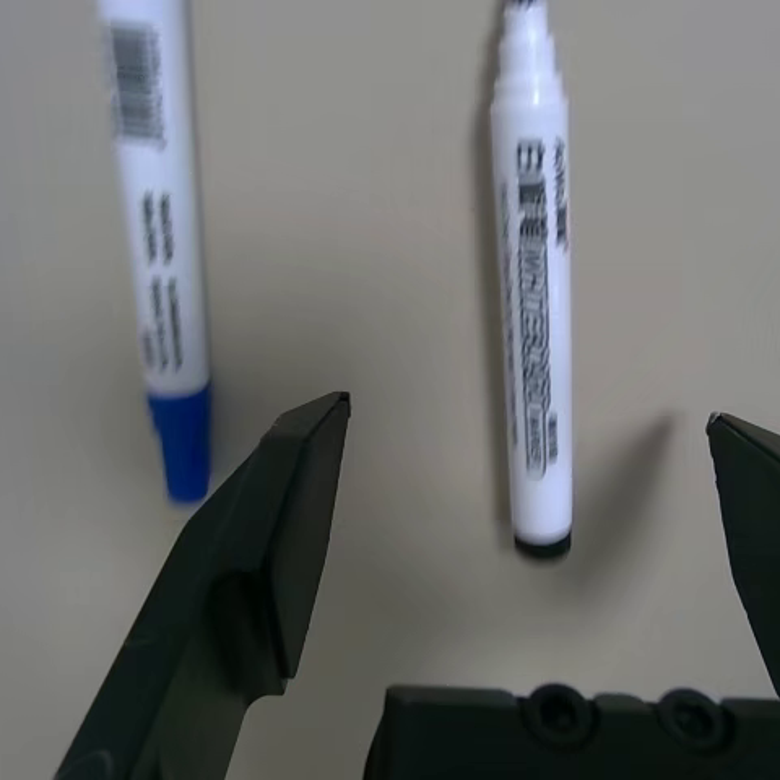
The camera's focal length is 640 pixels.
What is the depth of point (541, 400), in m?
0.137
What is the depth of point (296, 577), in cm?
9.4
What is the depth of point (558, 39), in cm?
11.6
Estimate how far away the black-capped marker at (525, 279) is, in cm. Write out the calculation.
Actual span ≈ 1.4 cm
Endpoints: (500, 280), (570, 278)
Apparent span = √((570 − 500)² + (280 − 278)²) = 70 px
Distance from the camera = focal length × actual span ÷ apparent span = 640 × 1.4 ÷ 70 = 12.8 cm
